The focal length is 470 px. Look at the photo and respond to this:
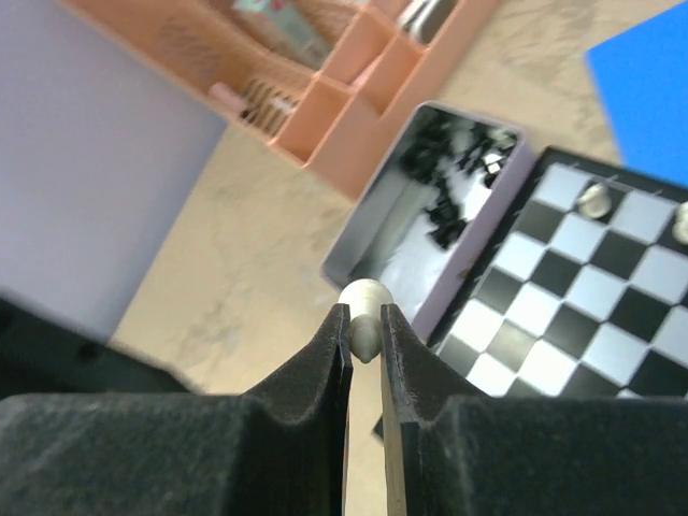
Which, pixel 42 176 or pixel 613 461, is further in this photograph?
pixel 42 176

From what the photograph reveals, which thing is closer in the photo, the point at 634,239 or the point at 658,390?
the point at 658,390

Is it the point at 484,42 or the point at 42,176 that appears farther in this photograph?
the point at 42,176

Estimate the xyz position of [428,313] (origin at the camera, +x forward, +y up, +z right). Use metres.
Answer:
(0.375, -0.045, 0.069)

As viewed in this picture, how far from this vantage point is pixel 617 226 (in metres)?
0.327

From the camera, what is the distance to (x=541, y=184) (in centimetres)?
37.1

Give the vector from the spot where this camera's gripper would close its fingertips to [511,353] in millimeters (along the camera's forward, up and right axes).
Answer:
(195, -54, 119)

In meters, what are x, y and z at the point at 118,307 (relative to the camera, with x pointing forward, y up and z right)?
(0.728, -0.077, -0.342)

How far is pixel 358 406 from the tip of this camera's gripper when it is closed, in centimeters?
30.1

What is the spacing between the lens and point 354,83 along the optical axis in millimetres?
483

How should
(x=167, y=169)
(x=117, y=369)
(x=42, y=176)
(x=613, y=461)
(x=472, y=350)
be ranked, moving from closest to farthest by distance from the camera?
1. (x=613, y=461)
2. (x=117, y=369)
3. (x=472, y=350)
4. (x=42, y=176)
5. (x=167, y=169)

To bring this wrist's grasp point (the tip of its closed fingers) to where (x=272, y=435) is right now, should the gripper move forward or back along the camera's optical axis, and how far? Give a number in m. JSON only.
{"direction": "back", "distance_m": 0.107}

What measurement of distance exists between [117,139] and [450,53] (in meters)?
0.445

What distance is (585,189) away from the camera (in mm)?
348

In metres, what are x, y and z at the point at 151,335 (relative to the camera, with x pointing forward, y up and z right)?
(0.652, -0.107, -0.263)

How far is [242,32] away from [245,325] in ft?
1.172

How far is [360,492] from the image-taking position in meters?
0.399

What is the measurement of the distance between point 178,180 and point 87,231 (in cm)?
14.3

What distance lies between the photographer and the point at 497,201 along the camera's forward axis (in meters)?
0.368

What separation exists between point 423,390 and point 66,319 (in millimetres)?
738

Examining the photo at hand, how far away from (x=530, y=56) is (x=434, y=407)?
1.481 feet

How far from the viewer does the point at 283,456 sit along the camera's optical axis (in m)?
0.047

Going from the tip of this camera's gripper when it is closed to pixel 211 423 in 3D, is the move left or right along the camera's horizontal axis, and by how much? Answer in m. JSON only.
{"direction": "left", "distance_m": 0.017}

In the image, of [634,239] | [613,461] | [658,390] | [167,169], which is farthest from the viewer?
[167,169]

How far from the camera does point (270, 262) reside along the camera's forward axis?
555mm

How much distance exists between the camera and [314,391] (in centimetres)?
7.9

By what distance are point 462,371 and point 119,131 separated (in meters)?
0.543
